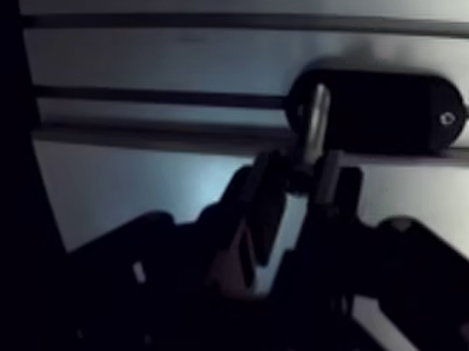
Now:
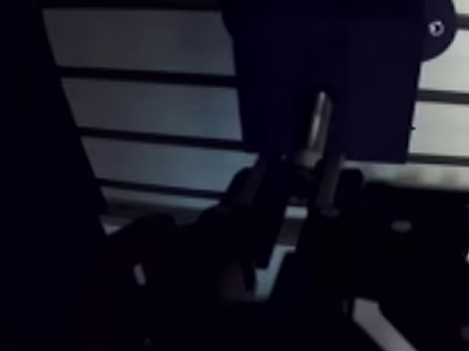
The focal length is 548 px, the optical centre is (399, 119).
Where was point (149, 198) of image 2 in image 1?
[84, 108]
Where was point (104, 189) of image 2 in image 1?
[40, 101]
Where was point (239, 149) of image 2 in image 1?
[175, 28]
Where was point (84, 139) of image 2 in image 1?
[26, 32]
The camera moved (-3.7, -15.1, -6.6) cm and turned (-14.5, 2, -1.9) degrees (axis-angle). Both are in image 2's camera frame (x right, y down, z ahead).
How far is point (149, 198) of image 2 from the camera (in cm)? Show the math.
In image 1: (84, 108)
Lens distortion: too large to triangulate
Estimated depth ≈ 36.6 cm
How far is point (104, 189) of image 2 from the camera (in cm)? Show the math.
In image 1: (40, 101)
Lens distortion: too large to triangulate
Estimated depth ≈ 36.2 cm
